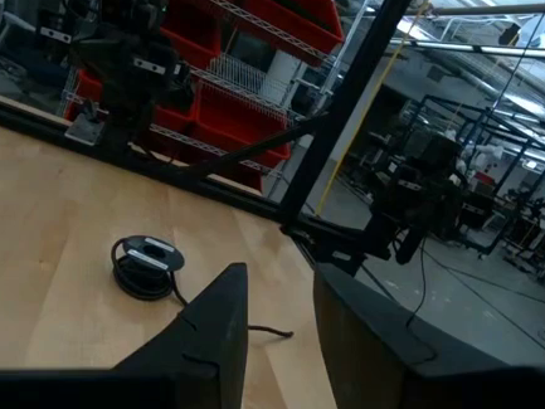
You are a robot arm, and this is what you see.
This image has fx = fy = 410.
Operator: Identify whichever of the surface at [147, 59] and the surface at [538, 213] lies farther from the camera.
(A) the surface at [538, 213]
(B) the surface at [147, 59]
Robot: (A) the surface at [538, 213]
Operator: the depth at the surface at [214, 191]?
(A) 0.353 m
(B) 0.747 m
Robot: (B) 0.747 m
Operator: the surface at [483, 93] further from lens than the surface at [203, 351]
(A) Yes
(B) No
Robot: (A) Yes
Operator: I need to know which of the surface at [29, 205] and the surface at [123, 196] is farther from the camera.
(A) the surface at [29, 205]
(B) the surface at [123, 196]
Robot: (B) the surface at [123, 196]
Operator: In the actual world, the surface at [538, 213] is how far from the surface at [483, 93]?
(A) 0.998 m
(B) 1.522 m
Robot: (B) 1.522 m
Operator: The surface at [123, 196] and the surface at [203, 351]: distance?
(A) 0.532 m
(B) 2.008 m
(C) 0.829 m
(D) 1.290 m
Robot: (A) 0.532 m
